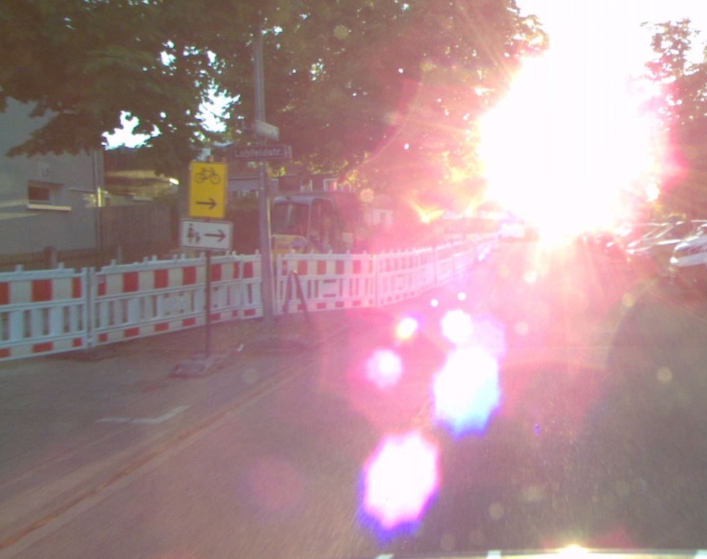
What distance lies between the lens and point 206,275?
9372mm

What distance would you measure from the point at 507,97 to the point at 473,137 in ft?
10.1

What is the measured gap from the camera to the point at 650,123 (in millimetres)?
16273

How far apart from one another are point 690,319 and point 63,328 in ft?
33.8

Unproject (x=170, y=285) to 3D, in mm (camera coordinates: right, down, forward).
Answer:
(-2272, 59, 9092)

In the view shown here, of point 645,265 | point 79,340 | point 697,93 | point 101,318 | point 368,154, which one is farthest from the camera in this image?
point 368,154

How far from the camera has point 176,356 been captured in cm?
904

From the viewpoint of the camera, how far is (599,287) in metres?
14.5

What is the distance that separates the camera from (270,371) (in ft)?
26.4

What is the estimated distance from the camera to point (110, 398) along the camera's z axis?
7.22m

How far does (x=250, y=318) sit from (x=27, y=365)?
299cm

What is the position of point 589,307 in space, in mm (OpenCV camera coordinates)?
(4634, 557, 11374)

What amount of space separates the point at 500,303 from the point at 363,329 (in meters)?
3.59

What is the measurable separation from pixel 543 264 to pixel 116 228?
45.6 feet

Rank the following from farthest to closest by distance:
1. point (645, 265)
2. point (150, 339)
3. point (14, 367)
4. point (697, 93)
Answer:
point (697, 93) > point (645, 265) > point (150, 339) > point (14, 367)

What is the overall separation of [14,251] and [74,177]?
8.94 feet

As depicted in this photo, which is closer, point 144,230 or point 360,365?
point 360,365

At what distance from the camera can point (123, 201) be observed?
2097 cm

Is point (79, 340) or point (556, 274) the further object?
point (556, 274)

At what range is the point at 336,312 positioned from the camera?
37.4ft

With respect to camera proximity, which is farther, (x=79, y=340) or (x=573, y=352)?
(x=79, y=340)

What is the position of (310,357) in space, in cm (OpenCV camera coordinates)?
(-44, 101, 855)

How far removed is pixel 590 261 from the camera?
23.8 m
